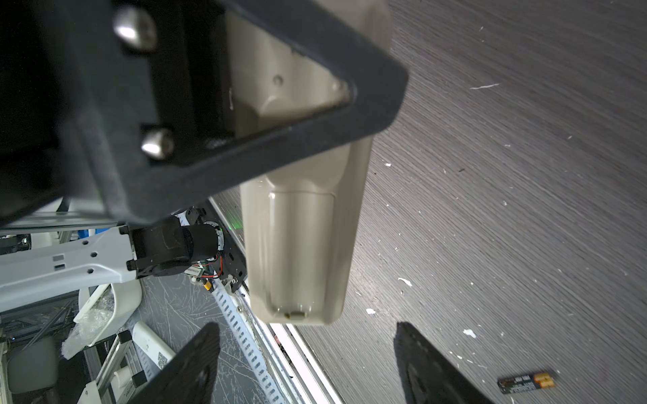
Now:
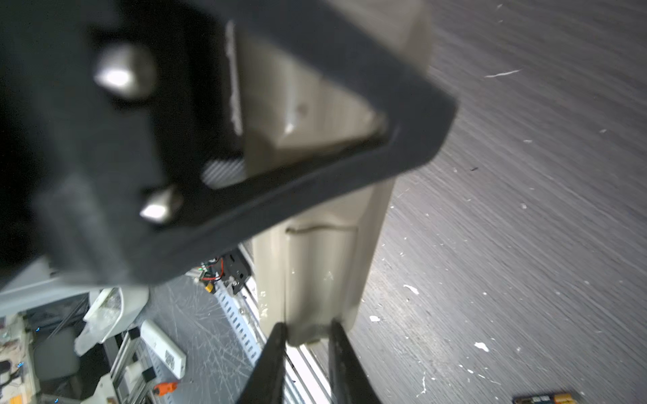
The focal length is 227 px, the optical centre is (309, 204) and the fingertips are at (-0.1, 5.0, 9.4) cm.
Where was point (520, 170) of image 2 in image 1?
[501, 171]
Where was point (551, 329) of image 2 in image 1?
[530, 313]
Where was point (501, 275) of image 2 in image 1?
[486, 266]
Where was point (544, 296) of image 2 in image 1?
[523, 284]
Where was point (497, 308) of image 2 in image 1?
[483, 296]
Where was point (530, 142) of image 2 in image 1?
[510, 147]
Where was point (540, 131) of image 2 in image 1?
[517, 137]
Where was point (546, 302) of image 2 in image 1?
[525, 290]
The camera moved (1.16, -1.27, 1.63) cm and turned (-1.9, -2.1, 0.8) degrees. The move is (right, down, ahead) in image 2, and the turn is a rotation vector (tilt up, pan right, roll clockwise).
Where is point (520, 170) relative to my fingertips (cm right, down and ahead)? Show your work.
Same point in image 1: (501, 171)
Lens distortion: small
With the camera's turn undone = (501, 171) rotated by (1.9, 2.1, -0.8) degrees = (516, 159)
Shift in y = 159 - 170 = -11 px
Pixels from centre = 159 - 204 = -45 px
Depth = (focal length × move down - pixels from centre × move ahead) / shift = (227 × (-1.27) - (-45) × 1.63) / (-11) = (-288.29 - (-73.35)) / (-11) = -214.94 / (-11) = 19.5 cm
Right of the camera = (x - centre x) × depth / focal length = (520 - 309) × 19.5 / 227 = 18.1 cm
Down from the camera = (y - centre y) × depth / focal length = (170 - 204) × 19.5 / 227 = -2.9 cm
From the fingertips = (right, down, depth) - fingertips = (18.1, -2.9, 19.5) - (-0.1, 5.0, 9.4) = (18.2, -7.9, 10.1) cm
Would the fingertips close on that exact spot? no
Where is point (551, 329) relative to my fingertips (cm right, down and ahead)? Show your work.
Same point in image 1: (530, 313)
Lens distortion: small
With the camera's turn undone = (530, 313) rotated by (1.9, 2.1, -0.8) degrees = (545, 305)
Shift in y = 305 - 329 = -24 px
Pixels from centre = 305 - 204 = 101 px
Depth = (focal length × move down - pixels from centre × move ahead) / shift = (227 × (-1.27) - 101 × 1.63) / (-24) = (-288.29 - 164.63) / (-24) = -452.92 / (-24) = 18.9 cm
Right of the camera ≈ 20.2 cm
Down from the camera ≈ 9.7 cm
From the fingertips = (right, down, depth) - fingertips = (20.2, 9.7, 18.9) - (-0.1, 5.0, 9.4) = (20.3, 4.7, 9.5) cm
Would the fingertips close on that exact spot? no
